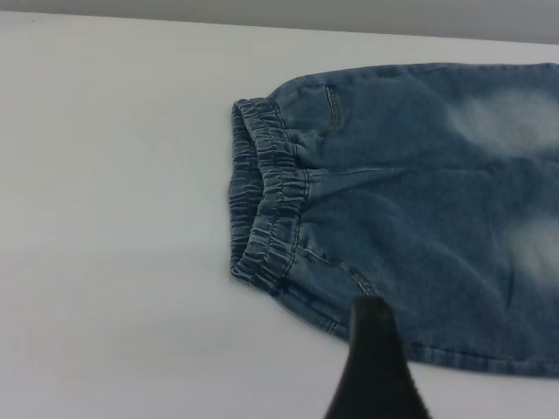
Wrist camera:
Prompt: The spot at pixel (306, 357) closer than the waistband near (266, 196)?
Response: yes

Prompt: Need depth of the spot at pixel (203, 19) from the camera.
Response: approximately 78.0cm

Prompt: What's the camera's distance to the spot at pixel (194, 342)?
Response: approximately 44.3cm

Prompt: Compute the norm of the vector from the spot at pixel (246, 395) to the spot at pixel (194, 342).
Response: approximately 6.2cm

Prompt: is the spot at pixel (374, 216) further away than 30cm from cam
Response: yes

